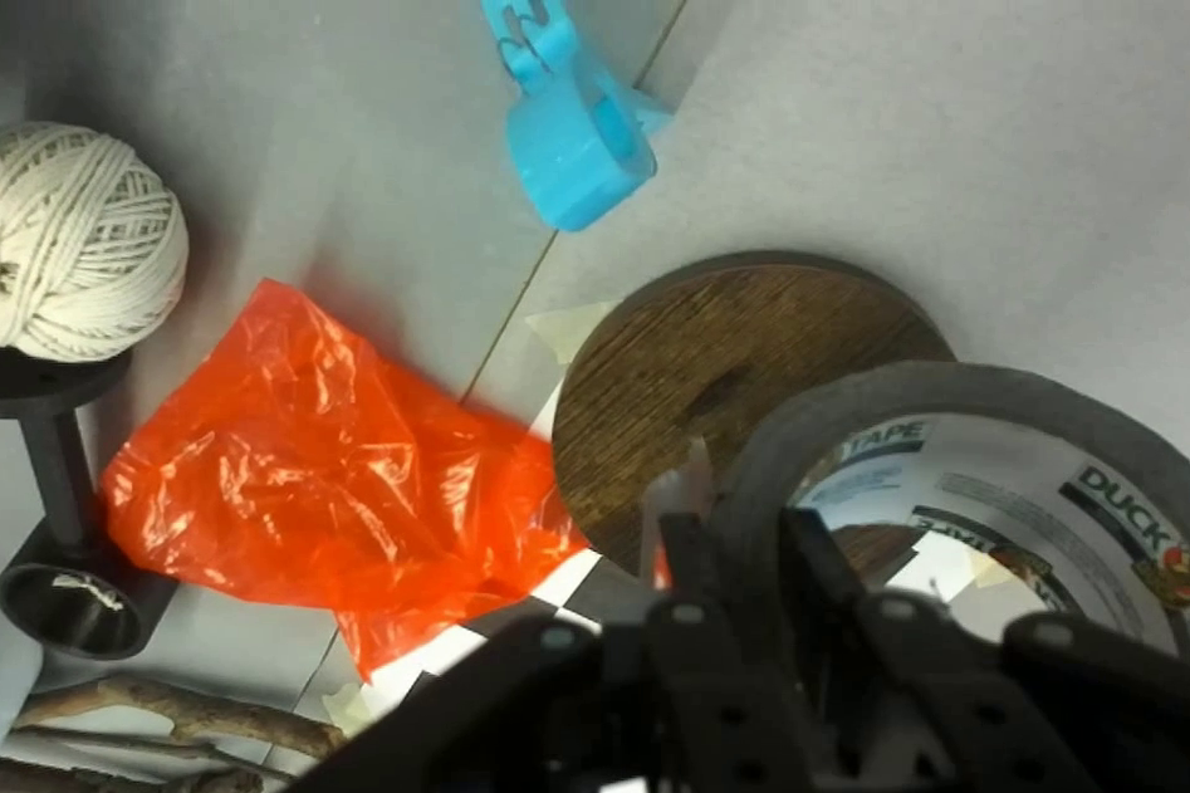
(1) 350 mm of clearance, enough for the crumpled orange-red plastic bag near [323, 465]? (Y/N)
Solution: Y
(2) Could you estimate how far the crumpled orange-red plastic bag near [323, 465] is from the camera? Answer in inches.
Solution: 15.3 in
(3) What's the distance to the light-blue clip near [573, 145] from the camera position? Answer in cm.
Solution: 21.5 cm
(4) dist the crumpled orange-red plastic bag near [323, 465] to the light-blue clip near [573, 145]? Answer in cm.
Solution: 21.6 cm
